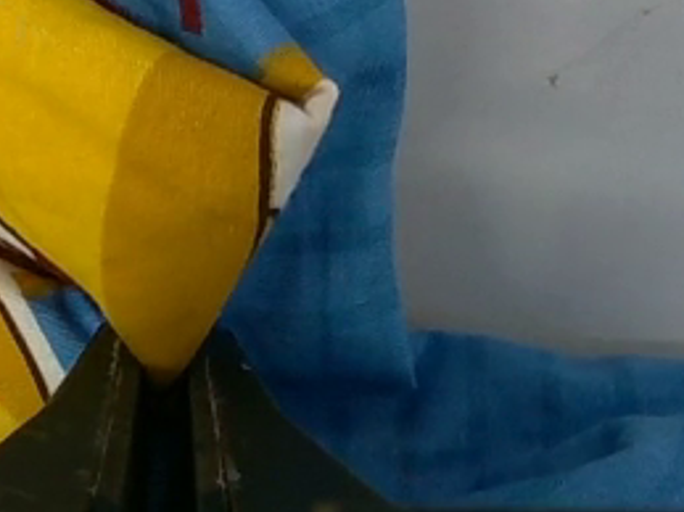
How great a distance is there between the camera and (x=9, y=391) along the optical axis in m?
0.15

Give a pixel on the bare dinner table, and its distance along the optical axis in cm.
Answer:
[598, 101], 17.2 cm

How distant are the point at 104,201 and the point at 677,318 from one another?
0.10 meters

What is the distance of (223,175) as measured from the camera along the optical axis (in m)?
0.13

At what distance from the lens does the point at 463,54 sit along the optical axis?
0.17 meters

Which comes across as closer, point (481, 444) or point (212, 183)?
point (212, 183)

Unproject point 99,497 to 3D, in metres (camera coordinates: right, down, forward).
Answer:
(-0.020, 0.020, 0.085)

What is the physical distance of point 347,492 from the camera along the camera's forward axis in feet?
0.29

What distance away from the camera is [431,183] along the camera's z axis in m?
0.18

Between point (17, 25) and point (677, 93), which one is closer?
point (17, 25)

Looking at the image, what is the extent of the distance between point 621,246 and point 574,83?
0.03m

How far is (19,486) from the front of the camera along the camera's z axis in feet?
0.28

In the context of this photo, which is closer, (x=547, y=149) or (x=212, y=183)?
(x=212, y=183)

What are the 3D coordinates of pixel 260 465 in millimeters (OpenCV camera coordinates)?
(-7, 18, 92)

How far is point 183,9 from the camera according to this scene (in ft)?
0.43

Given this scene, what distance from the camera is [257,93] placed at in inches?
5.09

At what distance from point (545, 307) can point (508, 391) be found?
0.02 meters

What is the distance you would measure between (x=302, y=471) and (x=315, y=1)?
69mm
